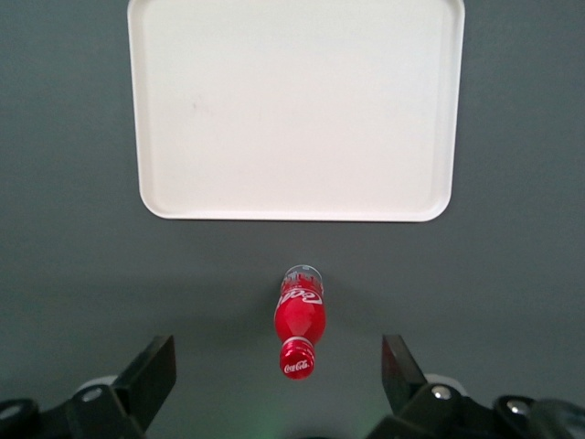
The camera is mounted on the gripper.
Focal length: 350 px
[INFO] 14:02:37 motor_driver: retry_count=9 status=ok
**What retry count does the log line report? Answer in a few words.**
9 retries

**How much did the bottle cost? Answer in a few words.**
Can't tell from the photo.

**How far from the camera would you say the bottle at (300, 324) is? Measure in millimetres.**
approximately 312 millimetres

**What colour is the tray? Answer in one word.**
White

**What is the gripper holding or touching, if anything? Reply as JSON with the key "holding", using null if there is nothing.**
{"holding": null}

